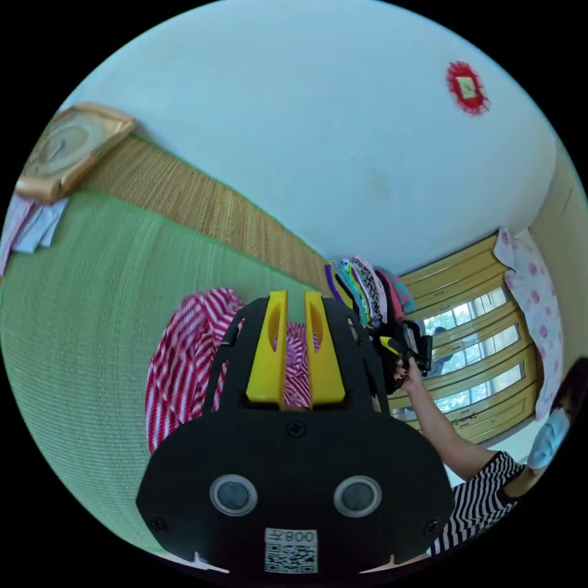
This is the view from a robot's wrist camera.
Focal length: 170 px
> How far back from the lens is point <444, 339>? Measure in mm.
About 1149 mm.
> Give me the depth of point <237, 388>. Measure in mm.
It's 63 mm away.
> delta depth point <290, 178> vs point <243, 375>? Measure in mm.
by 460 mm
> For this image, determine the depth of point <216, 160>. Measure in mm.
Estimated at 404 mm.
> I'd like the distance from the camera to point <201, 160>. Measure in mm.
390 mm from the camera.
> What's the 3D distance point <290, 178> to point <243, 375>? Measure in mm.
Around 655 mm.
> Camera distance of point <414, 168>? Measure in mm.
Close to 494 mm.
